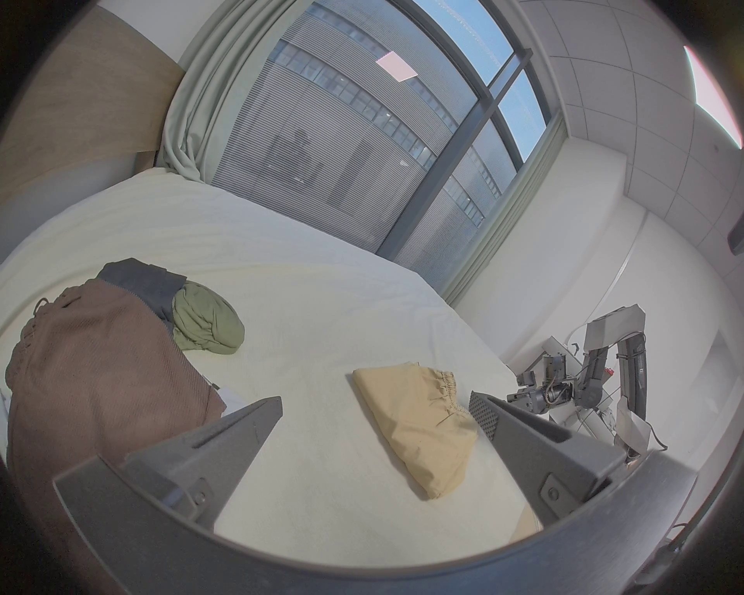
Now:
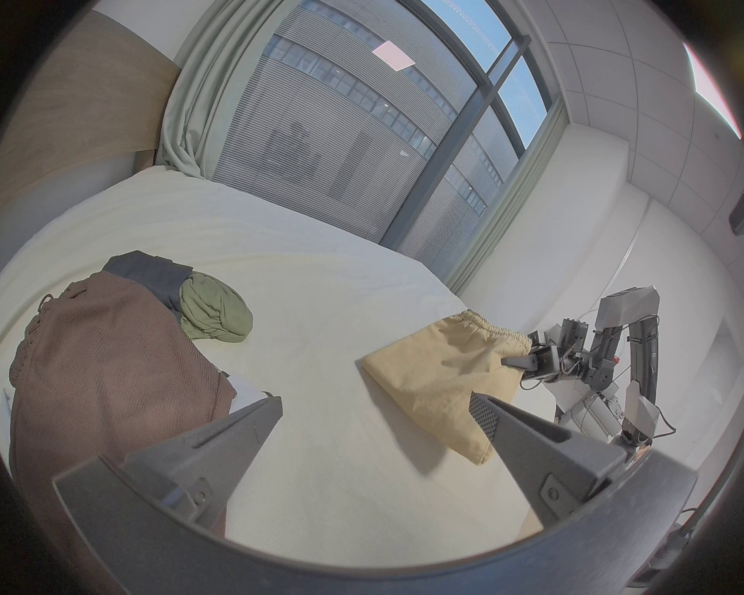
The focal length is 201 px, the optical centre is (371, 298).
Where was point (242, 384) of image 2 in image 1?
[232, 398]
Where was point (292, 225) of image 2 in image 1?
[289, 232]
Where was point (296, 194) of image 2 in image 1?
[295, 201]
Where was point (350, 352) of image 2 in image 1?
[341, 366]
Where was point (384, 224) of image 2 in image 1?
[382, 233]
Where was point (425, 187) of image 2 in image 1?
[424, 198]
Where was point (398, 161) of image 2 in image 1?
[397, 171]
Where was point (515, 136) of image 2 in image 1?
[513, 149]
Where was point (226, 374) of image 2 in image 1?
[216, 387]
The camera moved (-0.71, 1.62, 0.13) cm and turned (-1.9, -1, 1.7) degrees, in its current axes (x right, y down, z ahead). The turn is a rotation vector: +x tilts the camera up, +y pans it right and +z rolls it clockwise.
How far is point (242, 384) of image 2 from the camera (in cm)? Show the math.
Same point in image 1: (232, 398)
Lens distortion: too large to triangulate
Depth by eye ~ 21.6 cm
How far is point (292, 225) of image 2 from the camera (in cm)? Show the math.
Same point in image 1: (289, 232)
Lens distortion: small
Corrected for the turn = (289, 232) rotated by (1.9, 1, -1.7) degrees = (290, 227)
Disparity in x = 290 - 292 = -2 px, too small to triangulate
Depth by eye ~ 79.4 cm
